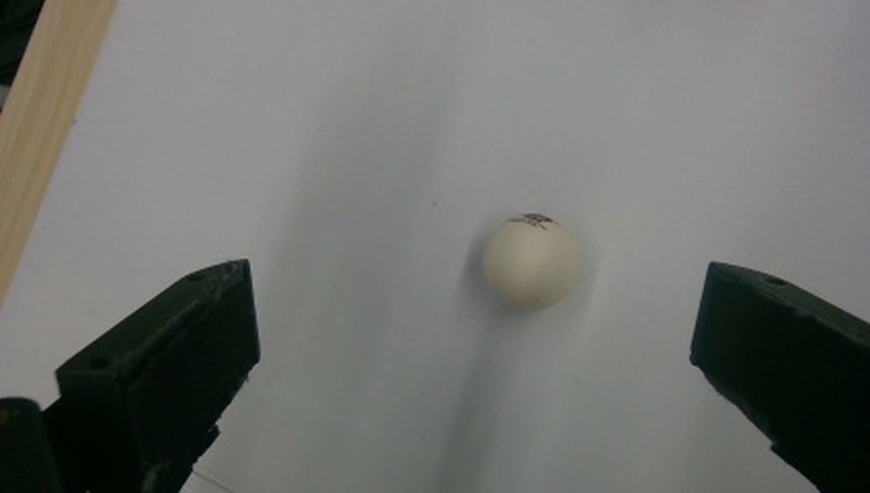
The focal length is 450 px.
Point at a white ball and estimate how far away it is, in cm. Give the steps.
Location: (532, 251)
Endpoints: (498, 295), (565, 228)
Apparent size = sqrt((565 - 498)^2 + (295 - 228)^2) = 95 px
Physical size: about 3.8 cm
Depth = focal length * physical size / apparent size = 450 * 3.8 / 95 = 18.0 cm
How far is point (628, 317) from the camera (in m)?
0.198
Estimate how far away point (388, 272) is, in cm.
22.5
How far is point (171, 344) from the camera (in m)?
0.062
